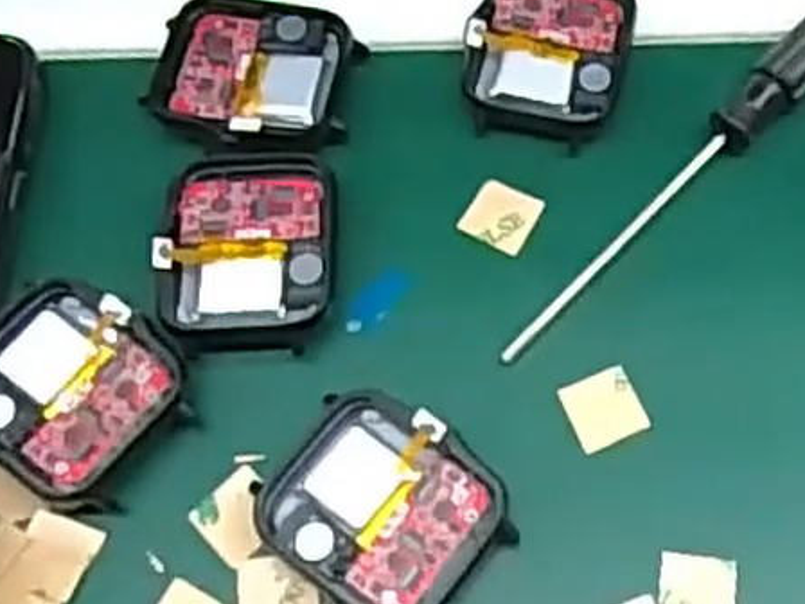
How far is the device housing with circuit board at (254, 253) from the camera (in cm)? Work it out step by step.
Edges: (246, 154), (246, 350)
Real span ~ 4.3 cm
Span in the image = 350 - 154 = 196 px
Focal length ~ 1250 px
Distance from the camera = focal length * real span / span in the image = 1250 * 4.3 / 196 = 27.4 cm
